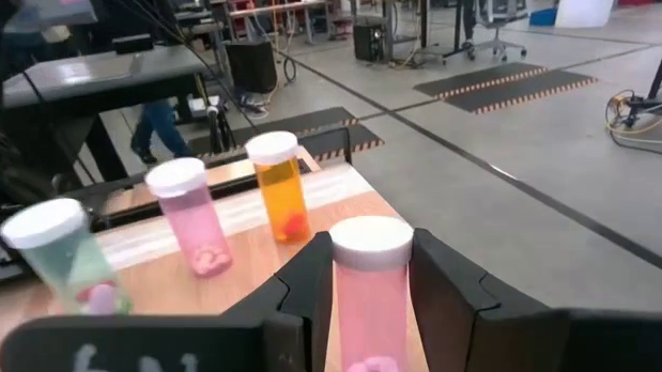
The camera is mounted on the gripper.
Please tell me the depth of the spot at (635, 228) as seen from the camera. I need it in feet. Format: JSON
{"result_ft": 5.2}
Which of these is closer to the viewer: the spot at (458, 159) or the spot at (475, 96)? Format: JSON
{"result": "spot at (458, 159)"}
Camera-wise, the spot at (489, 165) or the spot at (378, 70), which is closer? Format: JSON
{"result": "spot at (489, 165)"}
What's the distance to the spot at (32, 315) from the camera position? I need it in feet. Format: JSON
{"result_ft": 1.2}
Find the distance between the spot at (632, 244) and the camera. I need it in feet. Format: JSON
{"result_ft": 4.9}
